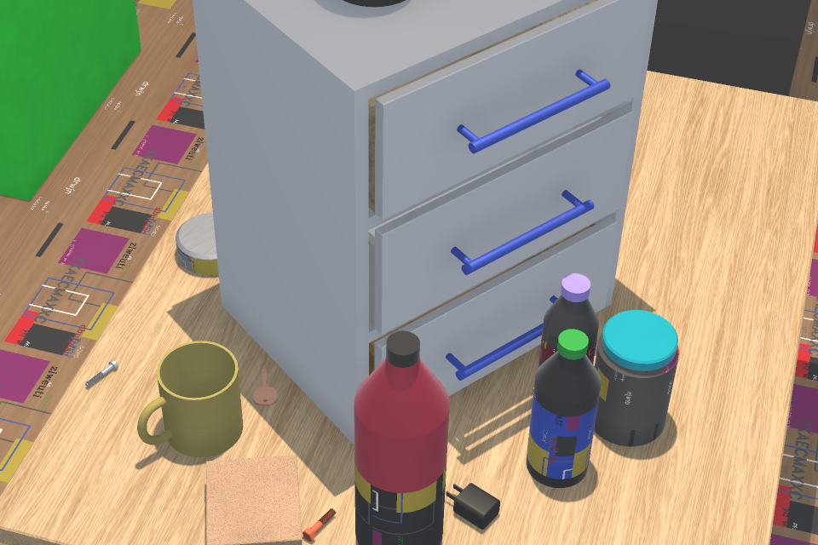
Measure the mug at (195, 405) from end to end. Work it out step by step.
Physical span ≈ 12.3 cm
Opposite edges: (182, 453), (214, 343)
Apparent span = sqrt((214 - 182)^2 + (453 - 343)^2) = 115 px
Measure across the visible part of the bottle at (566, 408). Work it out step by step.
Physical span ≈ 6.6 cm
Opposite edges: (532, 404), (596, 412)
Apparent span = sqrt((596 - 532)^2 + (412 - 404)^2) = 64 px
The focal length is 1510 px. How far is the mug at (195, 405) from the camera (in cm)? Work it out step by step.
Distance from the camera = focal length * physical span / apparent span = 1510 * 12.3 / 115 = 161.5 cm
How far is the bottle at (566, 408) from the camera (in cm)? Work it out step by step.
Distance from the camera = focal length * physical span / apparent span = 1510 * 6.6 / 64 = 155.7 cm
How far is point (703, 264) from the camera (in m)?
1.874
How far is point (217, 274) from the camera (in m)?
1.839
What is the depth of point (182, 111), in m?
3.128
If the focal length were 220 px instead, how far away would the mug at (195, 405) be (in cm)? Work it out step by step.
Distance from the camera = focal length * physical span / apparent span = 220 * 12.3 / 115 = 23.5 cm
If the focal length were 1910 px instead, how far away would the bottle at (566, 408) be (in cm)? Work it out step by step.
Distance from the camera = focal length * physical span / apparent span = 1910 * 6.6 / 64 = 197.0 cm
